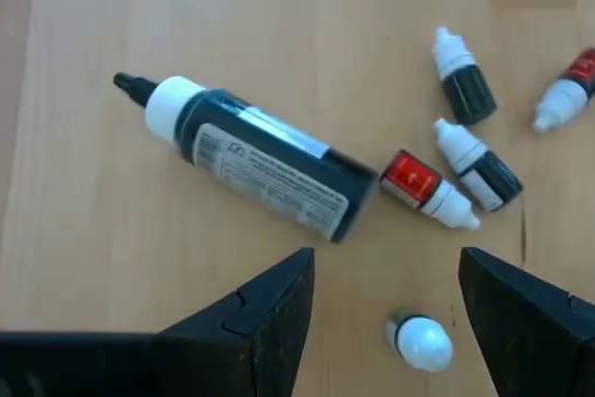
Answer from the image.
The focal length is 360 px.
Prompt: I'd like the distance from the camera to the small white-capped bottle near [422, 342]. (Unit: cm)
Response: about 14.3 centimeters

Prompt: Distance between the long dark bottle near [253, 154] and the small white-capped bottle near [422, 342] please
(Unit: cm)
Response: about 10.0 centimeters

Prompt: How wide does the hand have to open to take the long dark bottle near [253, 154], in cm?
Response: about 3.3 centimeters

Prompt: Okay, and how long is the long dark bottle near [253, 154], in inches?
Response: about 4.8 inches

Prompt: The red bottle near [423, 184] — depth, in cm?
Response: about 15.6 centimeters

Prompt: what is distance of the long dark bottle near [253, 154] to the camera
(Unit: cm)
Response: about 13.7 centimeters

